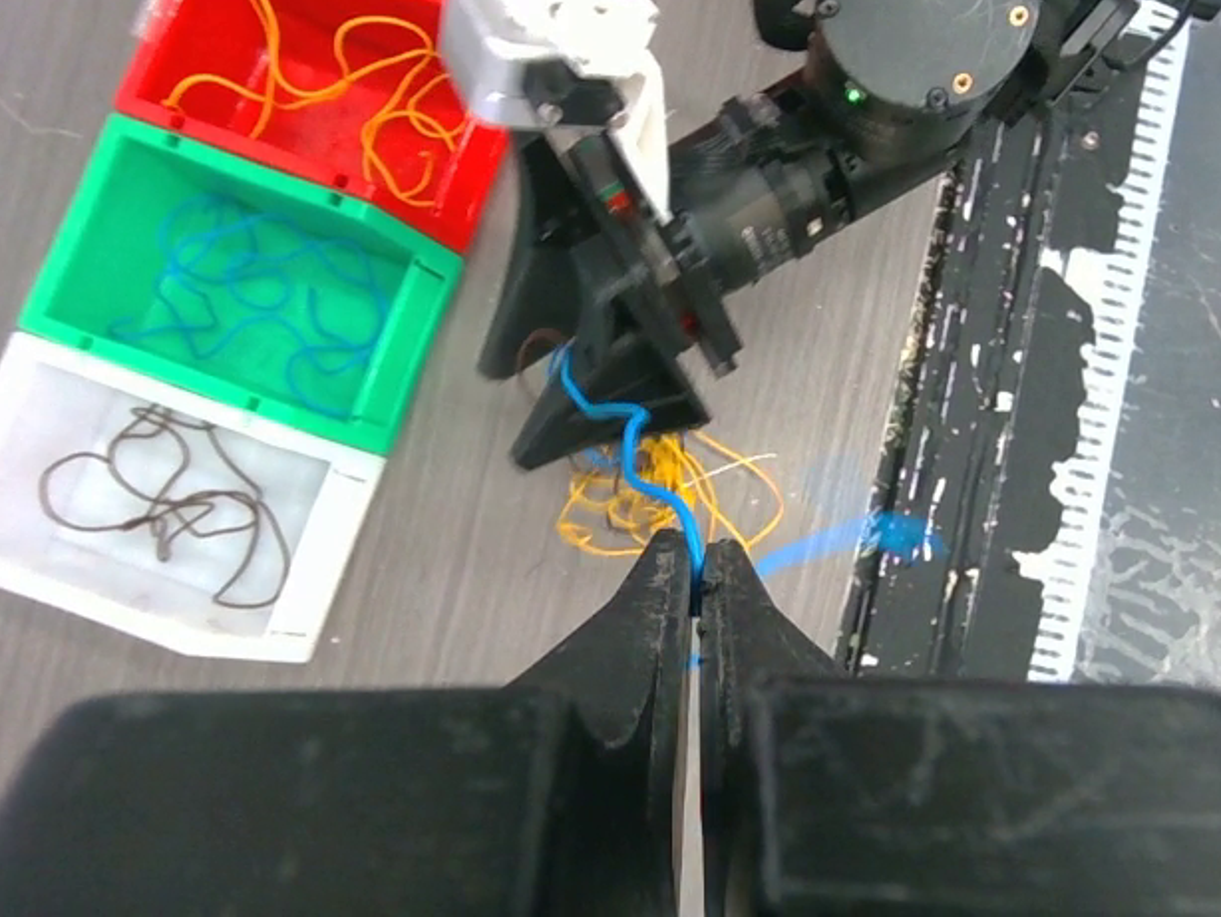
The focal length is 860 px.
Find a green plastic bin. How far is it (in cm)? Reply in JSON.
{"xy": [231, 279], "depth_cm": 50.4}
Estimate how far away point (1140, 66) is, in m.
0.547
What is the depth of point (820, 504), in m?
0.520
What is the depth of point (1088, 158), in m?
0.542
